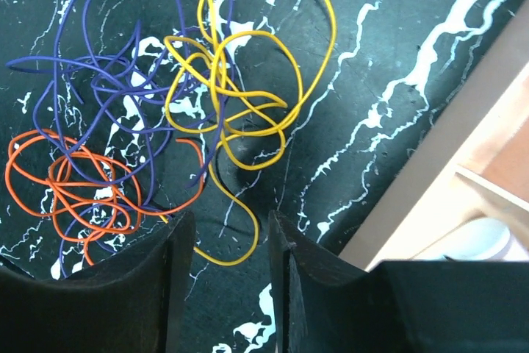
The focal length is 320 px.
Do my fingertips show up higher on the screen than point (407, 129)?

no

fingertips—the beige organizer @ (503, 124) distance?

~0.137 m

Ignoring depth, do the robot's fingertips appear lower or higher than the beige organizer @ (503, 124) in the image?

lower

